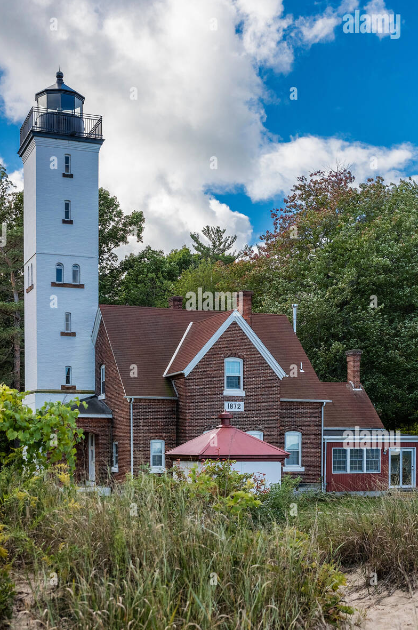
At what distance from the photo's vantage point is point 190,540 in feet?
24.5

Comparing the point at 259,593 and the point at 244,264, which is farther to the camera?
the point at 244,264

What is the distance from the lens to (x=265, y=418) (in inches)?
1189

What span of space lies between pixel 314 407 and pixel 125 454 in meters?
8.93

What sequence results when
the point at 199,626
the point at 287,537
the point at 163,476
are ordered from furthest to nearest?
1. the point at 163,476
2. the point at 287,537
3. the point at 199,626

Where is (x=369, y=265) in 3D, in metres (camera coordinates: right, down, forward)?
(8.83, -2.73, 38.27)

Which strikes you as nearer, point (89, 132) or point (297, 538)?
point (297, 538)

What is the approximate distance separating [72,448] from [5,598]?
503cm

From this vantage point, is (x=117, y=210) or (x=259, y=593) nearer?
(x=259, y=593)

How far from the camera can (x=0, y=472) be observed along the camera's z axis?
33.1 ft

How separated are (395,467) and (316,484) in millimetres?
5000

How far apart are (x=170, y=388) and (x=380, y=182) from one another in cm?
2395

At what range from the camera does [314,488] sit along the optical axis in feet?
101

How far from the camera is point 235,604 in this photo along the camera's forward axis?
6.79 m

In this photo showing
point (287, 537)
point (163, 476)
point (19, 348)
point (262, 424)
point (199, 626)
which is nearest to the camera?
point (199, 626)

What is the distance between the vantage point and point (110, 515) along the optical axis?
7916mm

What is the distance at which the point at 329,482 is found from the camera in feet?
105

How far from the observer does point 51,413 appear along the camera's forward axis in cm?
1076

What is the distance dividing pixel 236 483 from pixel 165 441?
19780 mm

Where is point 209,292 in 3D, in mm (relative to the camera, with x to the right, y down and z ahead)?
(22, -1761, 54790)

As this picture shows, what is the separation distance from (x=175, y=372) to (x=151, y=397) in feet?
4.96

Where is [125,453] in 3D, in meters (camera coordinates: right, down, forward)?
(-3.63, 5.99, 29.96)

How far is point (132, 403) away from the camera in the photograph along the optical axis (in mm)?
29450
